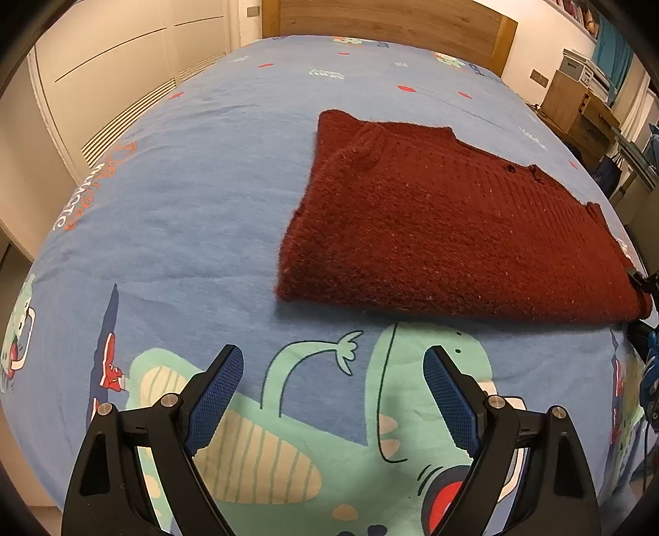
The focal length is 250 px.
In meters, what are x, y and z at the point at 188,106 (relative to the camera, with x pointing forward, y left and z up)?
(0.351, 0.280, 0.334)

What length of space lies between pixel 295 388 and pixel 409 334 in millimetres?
82

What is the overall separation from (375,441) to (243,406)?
85 millimetres

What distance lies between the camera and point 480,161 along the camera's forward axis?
0.768 ft

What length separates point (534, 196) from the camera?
20.9 centimetres

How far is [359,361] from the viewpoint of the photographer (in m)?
0.154

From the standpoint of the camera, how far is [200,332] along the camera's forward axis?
0.158 m

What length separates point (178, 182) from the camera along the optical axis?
23.2 cm

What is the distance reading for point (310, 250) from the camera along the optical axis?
142mm

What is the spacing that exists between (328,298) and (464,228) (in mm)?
112

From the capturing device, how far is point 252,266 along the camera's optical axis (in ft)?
0.601

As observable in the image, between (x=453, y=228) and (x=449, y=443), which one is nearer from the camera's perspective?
(x=449, y=443)

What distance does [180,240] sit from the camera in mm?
194

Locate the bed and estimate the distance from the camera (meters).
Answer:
[185, 185], 0.229 meters

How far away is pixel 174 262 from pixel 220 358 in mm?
129

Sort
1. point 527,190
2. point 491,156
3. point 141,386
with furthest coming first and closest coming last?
point 491,156 → point 527,190 → point 141,386

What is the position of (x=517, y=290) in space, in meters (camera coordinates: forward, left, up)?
(0.145, -0.133, -0.009)

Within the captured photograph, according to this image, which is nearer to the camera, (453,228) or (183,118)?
(453,228)
